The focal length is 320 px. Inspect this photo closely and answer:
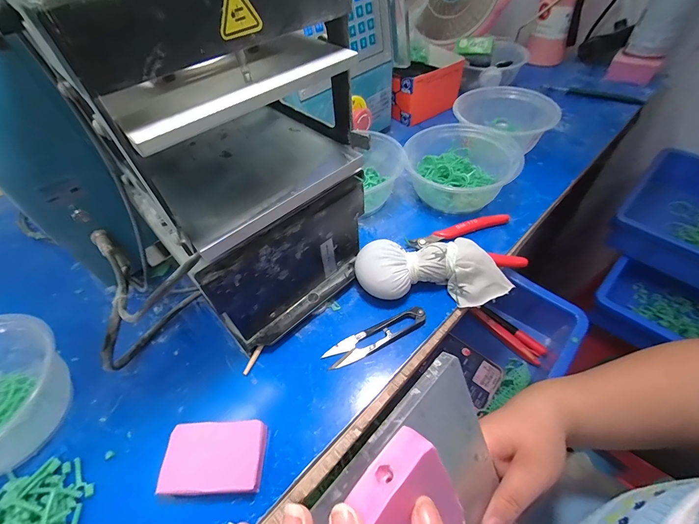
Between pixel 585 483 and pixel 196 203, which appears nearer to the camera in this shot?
pixel 196 203

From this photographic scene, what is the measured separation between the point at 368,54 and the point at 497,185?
9.78 inches

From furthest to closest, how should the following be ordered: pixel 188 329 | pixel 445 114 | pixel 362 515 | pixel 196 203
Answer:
pixel 445 114 → pixel 188 329 → pixel 196 203 → pixel 362 515

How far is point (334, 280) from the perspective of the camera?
33.1 centimetres

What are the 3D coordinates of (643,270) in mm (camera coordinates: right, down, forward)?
(562, 15, 608)

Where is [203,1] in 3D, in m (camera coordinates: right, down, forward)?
(-0.061, -0.108, 0.132)

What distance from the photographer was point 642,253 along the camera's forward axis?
0.538 metres

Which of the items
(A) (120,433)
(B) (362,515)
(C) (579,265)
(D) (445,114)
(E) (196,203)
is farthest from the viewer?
(C) (579,265)

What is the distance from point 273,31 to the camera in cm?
15.8

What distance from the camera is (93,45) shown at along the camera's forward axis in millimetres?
117

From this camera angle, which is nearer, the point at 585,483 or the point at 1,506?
the point at 1,506

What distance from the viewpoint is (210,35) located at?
14.1 cm

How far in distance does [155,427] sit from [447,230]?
1.132 ft

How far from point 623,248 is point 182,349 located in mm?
696

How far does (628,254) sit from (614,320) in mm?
123

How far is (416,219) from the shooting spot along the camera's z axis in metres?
0.402

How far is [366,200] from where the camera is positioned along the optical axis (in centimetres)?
40.2

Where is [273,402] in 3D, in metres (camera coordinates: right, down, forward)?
(-0.065, 0.121, 0.274)

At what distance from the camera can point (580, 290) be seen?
1.010 m

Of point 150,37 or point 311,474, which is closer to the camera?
point 150,37

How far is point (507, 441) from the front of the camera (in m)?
0.229

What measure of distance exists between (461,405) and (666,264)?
1.877 feet

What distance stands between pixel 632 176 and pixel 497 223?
64.2 centimetres
